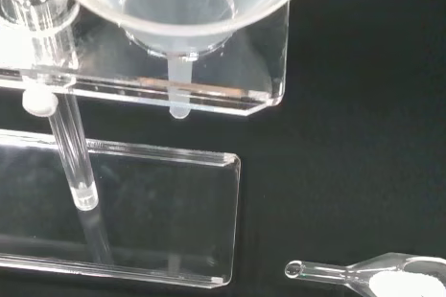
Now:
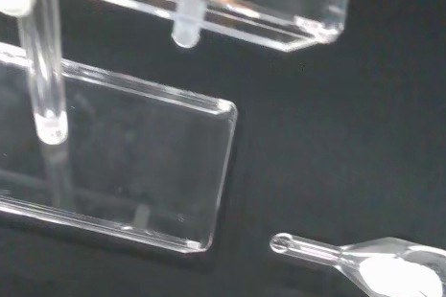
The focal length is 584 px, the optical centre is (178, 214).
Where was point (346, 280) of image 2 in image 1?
[357, 295]
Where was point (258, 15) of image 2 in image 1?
[224, 94]
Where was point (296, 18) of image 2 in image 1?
[250, 92]
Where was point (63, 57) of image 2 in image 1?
[88, 138]
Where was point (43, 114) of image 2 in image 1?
[77, 187]
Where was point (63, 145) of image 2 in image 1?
[96, 210]
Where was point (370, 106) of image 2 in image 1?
[359, 140]
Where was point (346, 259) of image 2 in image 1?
[353, 276]
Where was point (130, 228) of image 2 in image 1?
[161, 273]
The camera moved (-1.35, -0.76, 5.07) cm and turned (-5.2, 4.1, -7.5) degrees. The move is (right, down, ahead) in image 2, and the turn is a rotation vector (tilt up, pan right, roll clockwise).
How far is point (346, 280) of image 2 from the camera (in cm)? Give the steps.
Match in image 1: (357, 295)
Lens distortion: small
With the camera's turn undone = (357, 295) rotated by (5.2, -4.1, 7.5) degrees = (302, 260)
Parallax in x = 302 - 346 = -44 px
Pixels from centre = 302 - 178 = 124 px
Depth = (focal length * move right - pixels from centre * move ahead) / parallax = (584 * (-1.35) - 124 * 5.07) / (-44) = (-788.4 - 628.68) / (-44) = -1417.08 / (-44) = 32.2 cm
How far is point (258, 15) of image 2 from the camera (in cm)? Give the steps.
Match in image 1: (224, 94)
Lens distortion: small
With the camera's turn undone = (224, 94) rotated by (5.2, -4.1, 7.5) degrees = (202, 43)
Parallax in x = 202 - 258 = -56 px
Pixels from centre = 202 - 178 = 24 px
Depth = (focal length * move right - pixels from centre * move ahead) / parallax = (584 * (-1.35) - 24 * 5.07) / (-56) = (-788.4 - 121.68) / (-56) = -910.08 / (-56) = 16.3 cm
